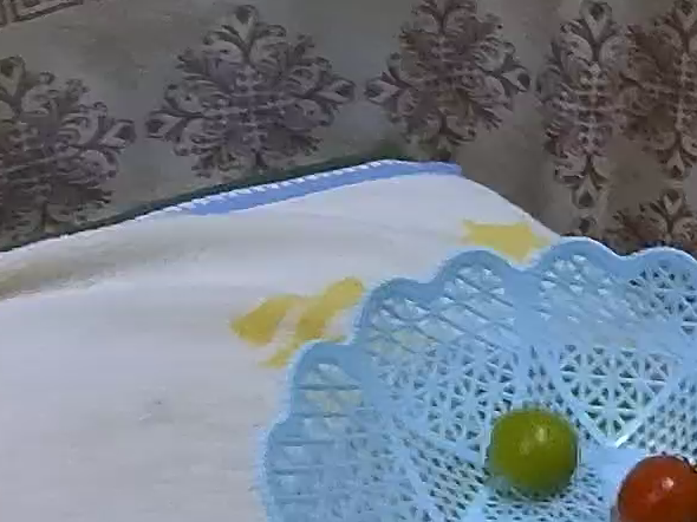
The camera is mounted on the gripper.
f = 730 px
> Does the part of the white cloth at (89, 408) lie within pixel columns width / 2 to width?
No.
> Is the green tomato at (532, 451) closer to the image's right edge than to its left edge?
Yes.
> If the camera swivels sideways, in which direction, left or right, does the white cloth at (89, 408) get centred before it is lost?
Left.
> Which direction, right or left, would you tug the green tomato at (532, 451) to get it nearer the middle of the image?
Left.
